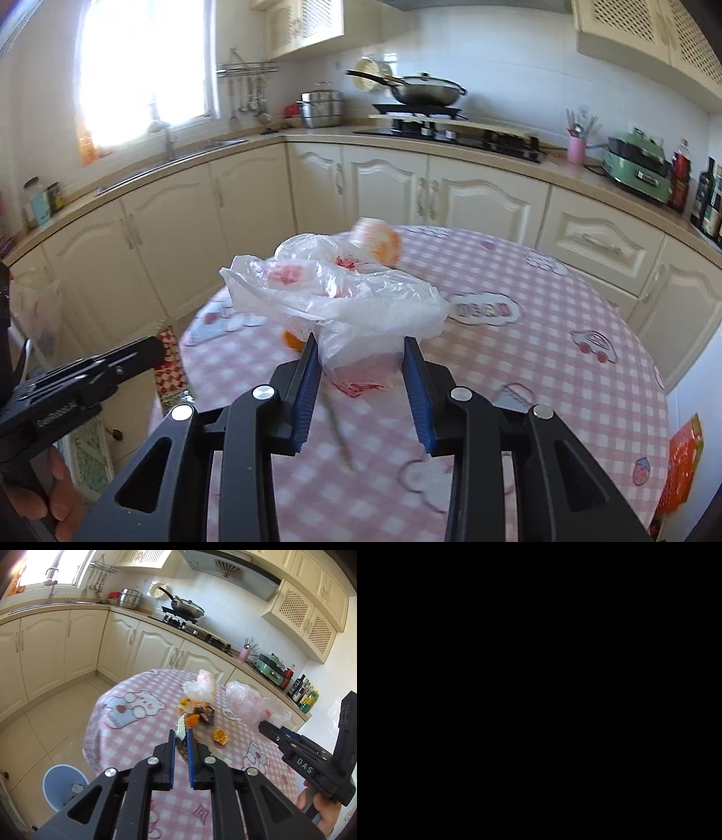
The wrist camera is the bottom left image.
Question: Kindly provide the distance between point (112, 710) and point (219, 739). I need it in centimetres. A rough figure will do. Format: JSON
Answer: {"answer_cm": 22}

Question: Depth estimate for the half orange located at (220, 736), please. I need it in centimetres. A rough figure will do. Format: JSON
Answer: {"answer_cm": 28}

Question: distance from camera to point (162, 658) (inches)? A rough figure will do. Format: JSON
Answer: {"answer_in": 40}

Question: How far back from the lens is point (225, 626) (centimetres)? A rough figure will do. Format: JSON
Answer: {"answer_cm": 124}

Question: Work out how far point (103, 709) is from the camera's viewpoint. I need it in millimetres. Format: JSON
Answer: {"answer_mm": 228}

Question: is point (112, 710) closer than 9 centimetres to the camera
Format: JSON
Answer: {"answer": false}

